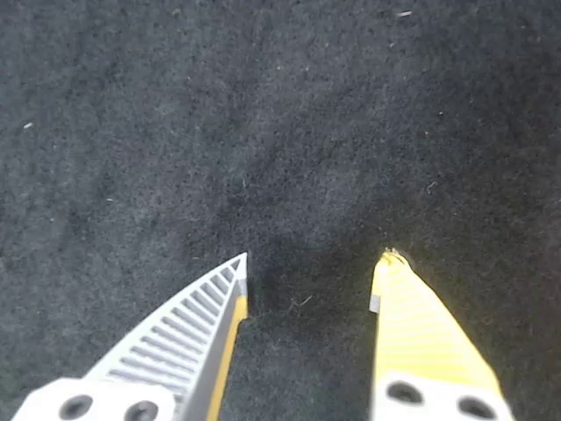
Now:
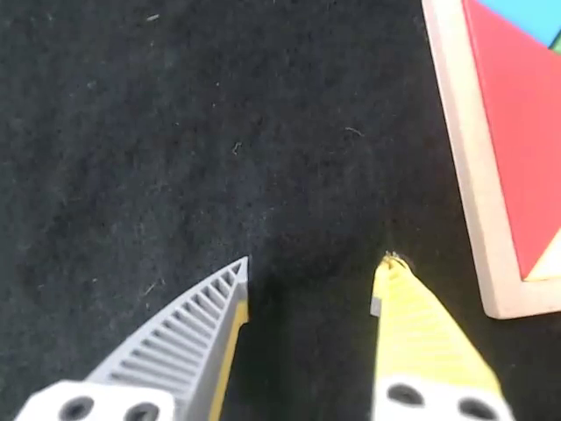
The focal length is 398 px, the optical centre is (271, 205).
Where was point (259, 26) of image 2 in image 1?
[507, 61]
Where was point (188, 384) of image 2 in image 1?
on the gripper
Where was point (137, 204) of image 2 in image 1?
[313, 208]
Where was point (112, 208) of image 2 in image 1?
[287, 203]
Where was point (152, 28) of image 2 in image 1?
[393, 22]
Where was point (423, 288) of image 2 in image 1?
on the gripper
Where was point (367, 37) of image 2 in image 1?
out of view
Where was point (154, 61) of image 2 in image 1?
[382, 62]
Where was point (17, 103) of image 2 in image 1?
[219, 56]
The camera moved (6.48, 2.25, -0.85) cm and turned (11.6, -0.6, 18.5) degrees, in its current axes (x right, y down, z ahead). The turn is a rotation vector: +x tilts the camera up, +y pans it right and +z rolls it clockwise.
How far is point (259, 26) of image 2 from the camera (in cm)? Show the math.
Match in image 1: (507, 61)
Lens distortion: small
With the camera's turn undone = (507, 61) rotated by (-11.6, 0.6, -18.5) degrees = (455, 83)
Shift in x = 455 - 259 = 196 px
Pixels from centre = 455 - 271 = 184 px
Depth = (focal length · move right - pixels from centre · move ahead) / shift = (398 · 6.48 - 184 · (-0.85)) / 196 = (2579.04 - (-156.4)) / 196 = 2735.44 / 196 = 14.0 cm
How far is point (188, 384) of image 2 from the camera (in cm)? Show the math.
Match in image 1: it moves with the camera, so can't triangulate
Estimated depth ≈ 7.9 cm
